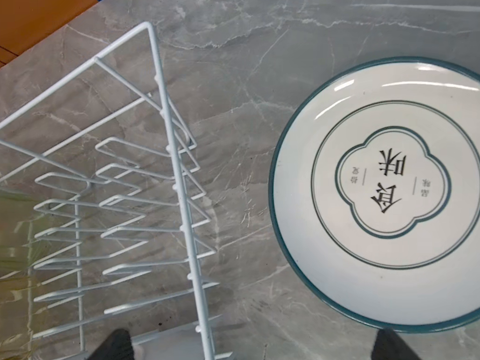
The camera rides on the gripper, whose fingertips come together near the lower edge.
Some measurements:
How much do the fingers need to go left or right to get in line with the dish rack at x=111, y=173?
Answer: 17.3 cm to the left
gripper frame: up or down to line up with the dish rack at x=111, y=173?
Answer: down
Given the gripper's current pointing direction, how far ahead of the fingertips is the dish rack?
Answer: 27.6 cm
